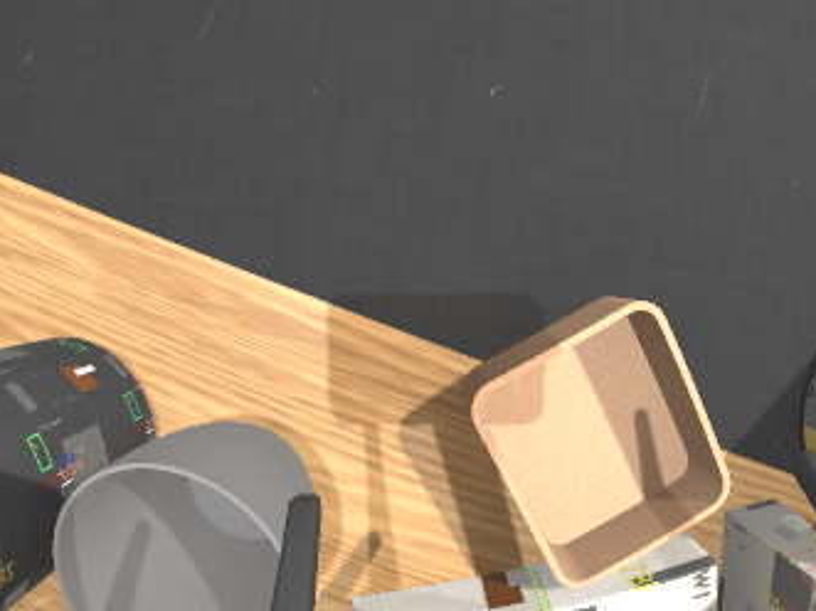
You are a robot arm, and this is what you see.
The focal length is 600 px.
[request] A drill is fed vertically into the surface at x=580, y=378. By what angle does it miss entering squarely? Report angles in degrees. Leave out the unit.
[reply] 0
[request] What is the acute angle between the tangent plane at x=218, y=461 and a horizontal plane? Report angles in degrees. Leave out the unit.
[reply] 89
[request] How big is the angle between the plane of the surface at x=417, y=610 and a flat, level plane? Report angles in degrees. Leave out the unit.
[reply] 90
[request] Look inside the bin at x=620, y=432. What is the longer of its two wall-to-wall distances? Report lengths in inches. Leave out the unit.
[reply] 3
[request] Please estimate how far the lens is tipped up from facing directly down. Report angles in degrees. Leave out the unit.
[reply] 3
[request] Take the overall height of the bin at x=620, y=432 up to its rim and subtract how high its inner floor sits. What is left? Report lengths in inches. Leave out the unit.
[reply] 1
